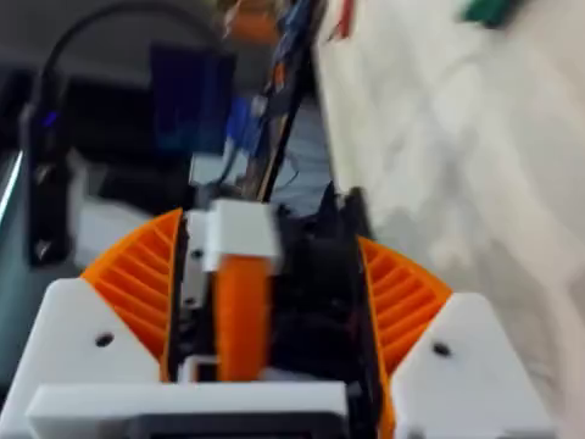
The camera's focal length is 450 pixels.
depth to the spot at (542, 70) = 273 millimetres
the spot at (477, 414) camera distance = 112 millimetres
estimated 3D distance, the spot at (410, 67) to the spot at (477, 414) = 401 millimetres
